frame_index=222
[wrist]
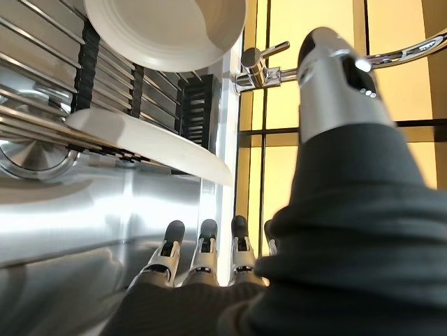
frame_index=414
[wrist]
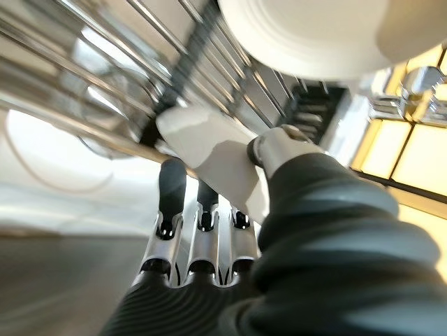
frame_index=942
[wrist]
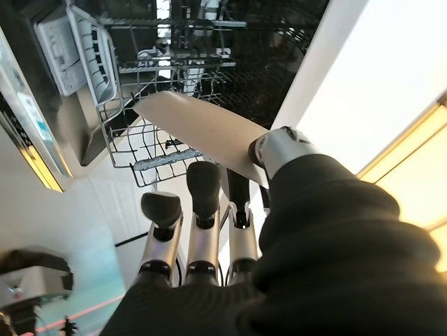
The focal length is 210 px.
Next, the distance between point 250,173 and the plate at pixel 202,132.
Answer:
3.8 cm
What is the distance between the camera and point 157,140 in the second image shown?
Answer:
18.5 cm
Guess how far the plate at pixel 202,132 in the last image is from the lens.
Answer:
12.9 cm
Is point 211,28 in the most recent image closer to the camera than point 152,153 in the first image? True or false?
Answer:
False
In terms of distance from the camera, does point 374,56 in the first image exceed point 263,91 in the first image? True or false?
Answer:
False
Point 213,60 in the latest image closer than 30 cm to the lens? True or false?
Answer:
False
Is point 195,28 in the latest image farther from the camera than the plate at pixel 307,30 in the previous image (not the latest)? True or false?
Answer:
True
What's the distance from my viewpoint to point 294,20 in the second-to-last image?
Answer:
19.9 cm
